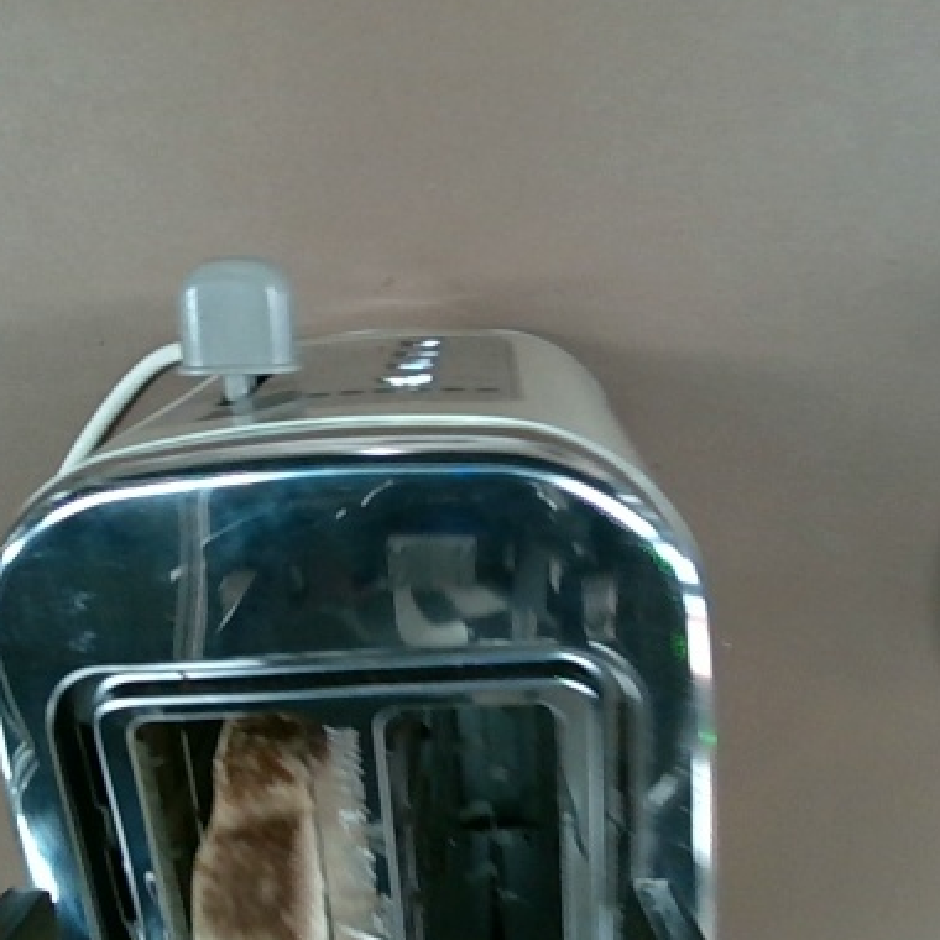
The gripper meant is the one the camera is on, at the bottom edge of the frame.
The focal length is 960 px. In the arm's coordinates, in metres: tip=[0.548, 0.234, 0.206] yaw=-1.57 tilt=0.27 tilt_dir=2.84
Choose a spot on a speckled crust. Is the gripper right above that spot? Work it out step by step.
Speckled crust: at (260, 914)
Going straight down, the gripper lands at: (372, 780)
Error right in the image ≈ -0.016 m
Error up in the image ≈ -0.006 m
Image right, in the arm's axes = (cos(yaw), sin(yaw)) = (cos(-1.57), sin(-1.57)) = (0.001, -1.000)
Image up, in the arm's axes = (-sin(yaw), cos(yaw)) = (1.000, 0.001)
Move = error right · image right + error up · image up = -0.016 · (0.001, -1.000) + (-0.006) · (1.000, 0.001) = (-0.006, 0.016) m
New position = tip + move = (0.548, 0.234) + (-0.006, 0.016) = (0.542, 0.250) m
Distance to move = √((-0.006)² + 0.016²) = 0.017 m
Lined up (within 0.02 m)? 0.017 < 0.02, so yes
